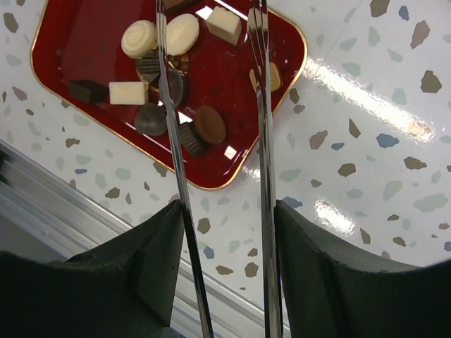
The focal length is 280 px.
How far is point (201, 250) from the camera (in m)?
0.308
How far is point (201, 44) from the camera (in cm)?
25.7
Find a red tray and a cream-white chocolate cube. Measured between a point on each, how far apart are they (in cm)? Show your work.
Red tray: pixel (77, 40), depth ~ 28.0 cm
Cream-white chocolate cube: pixel (223, 22), depth ~ 22.6 cm
Difference in the image plane ~ 15.0 cm
Depth difference = 28.0 - 22.6 = 5.4 cm
Distance = sqrt(difference in the image plane**2 + depth difference**2) = sqrt(15.0**2 + 5.4**2) = 15.9 cm
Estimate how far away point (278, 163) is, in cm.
27.0
